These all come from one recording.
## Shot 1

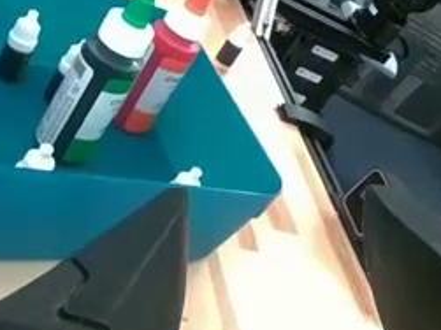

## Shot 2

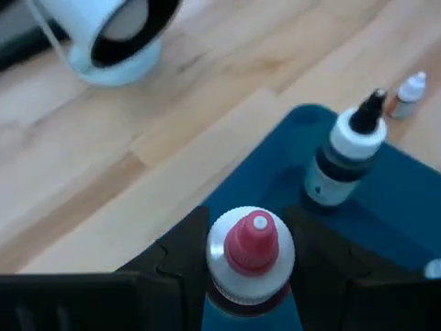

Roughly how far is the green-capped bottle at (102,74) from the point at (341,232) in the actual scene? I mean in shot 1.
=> Approximately 25.9 centimetres.
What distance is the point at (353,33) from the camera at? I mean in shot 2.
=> Somewhere near 36.0 centimetres.
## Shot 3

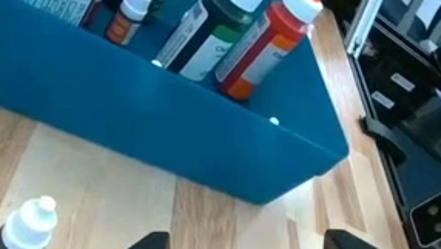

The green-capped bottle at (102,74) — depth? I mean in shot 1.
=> 31.4 centimetres from the camera.
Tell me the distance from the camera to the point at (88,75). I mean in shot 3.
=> It's 24.9 centimetres away.
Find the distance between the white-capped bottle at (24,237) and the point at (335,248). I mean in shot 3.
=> That's roughly 13.2 centimetres.
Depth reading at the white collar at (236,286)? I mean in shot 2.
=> Around 8.1 centimetres.
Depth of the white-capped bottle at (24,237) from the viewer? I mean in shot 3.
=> About 18.3 centimetres.
